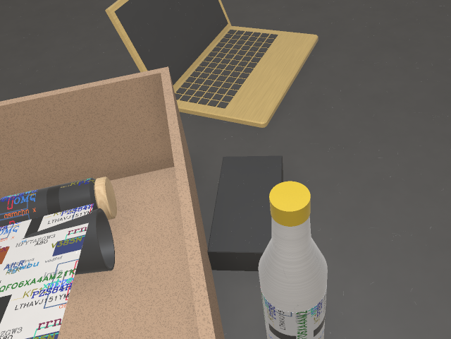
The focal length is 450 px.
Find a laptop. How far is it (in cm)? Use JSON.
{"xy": [212, 56], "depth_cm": 91.9}
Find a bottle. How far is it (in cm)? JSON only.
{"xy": [292, 268], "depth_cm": 36.3}
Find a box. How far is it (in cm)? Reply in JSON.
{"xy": [243, 212], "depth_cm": 57.8}
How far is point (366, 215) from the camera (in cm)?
59.9
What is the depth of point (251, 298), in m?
0.534
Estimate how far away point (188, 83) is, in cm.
85.7
